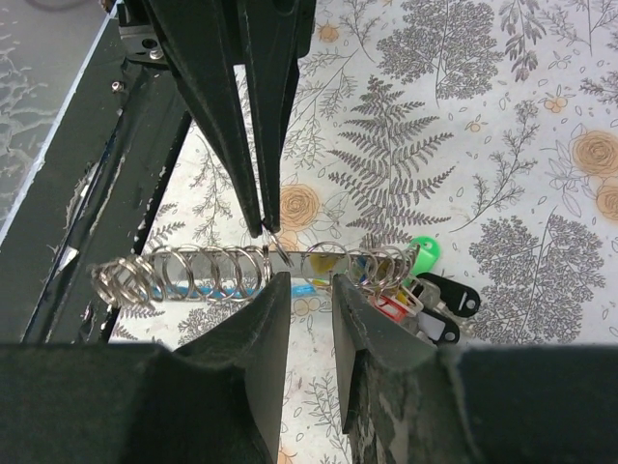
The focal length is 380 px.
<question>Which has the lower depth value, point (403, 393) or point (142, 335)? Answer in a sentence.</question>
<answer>When point (403, 393) and point (142, 335) are compared by distance to the camera, the closer is point (403, 393).</answer>
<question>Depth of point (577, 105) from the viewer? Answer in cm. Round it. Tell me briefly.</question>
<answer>The camera depth at point (577, 105) is 30cm.</answer>
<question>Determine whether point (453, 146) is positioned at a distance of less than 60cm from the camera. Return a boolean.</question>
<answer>true</answer>
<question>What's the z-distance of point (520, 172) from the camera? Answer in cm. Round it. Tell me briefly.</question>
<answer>From the viewpoint of this photo, point (520, 172) is 29cm away.</answer>
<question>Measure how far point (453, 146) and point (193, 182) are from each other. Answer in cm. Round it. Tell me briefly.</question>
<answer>A string stretched from point (453, 146) to point (193, 182) would measure 21cm.</answer>
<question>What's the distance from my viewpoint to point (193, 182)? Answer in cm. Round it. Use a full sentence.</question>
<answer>The distance from the camera to point (193, 182) comes out to 32cm.</answer>
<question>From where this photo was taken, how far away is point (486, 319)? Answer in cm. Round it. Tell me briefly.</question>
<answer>The camera sees point (486, 319) at a depth of 26cm.</answer>
